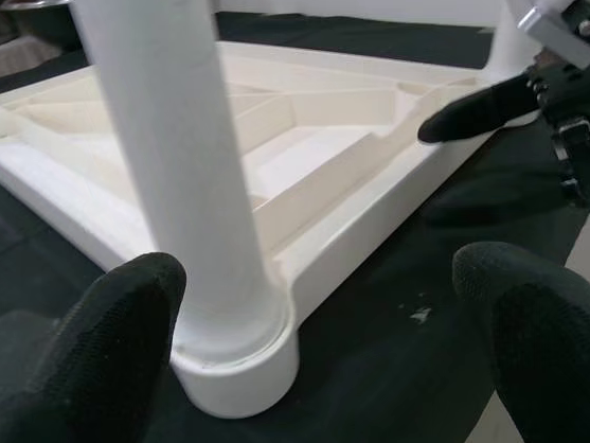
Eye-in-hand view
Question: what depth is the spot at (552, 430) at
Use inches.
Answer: 2.8

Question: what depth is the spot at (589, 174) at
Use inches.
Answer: 8.2

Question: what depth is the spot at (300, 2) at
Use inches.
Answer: 34.3

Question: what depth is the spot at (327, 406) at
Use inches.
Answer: 7.5

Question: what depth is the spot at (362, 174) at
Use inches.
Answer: 10.9

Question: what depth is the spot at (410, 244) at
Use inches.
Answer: 10.4

